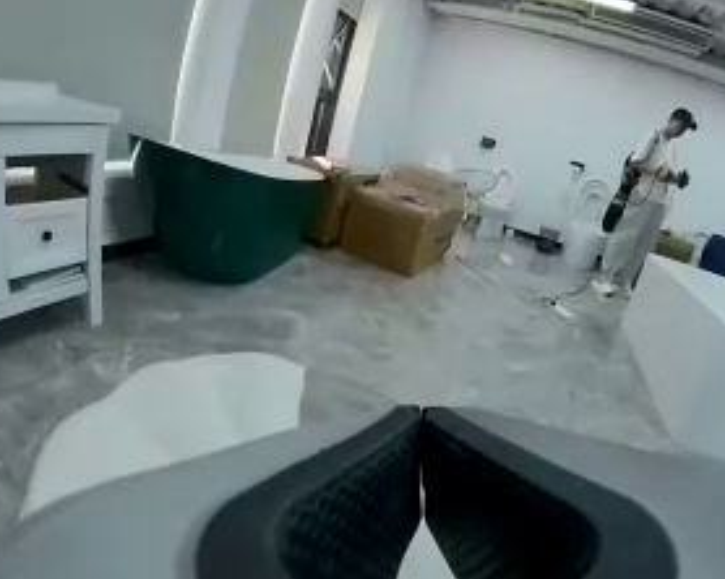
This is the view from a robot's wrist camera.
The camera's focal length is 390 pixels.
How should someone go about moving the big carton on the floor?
Check its weight first, then have two people lift it from underneath with bent knees.
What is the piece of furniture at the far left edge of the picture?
It is a white cabinet with a drawer that has a dark knob.
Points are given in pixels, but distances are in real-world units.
What's the straight distance from the spot at pixel column 228, row 254 over to the spot at pixel column 322, row 136?
~6.9 feet
If I'm looking through this camera, how far away is the point located at column 721, row 340?
~4.0 feet
Tell me the distance between the point located at column 721, row 340 and the spot at pixel column 681, row 379.
~1.0 feet
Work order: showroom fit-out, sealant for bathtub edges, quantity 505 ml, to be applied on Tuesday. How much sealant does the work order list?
505 ml
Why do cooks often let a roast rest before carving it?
Resting helps the meat hold on to its juices when it is cut.
I need to know which is nearer the camera, the spot at pixel column 129, row 285 or the white seat located at column 162, row 431.
The white seat located at column 162, row 431
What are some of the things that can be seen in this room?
Cardboard boxes, a bathtub, a white cabinet, a person
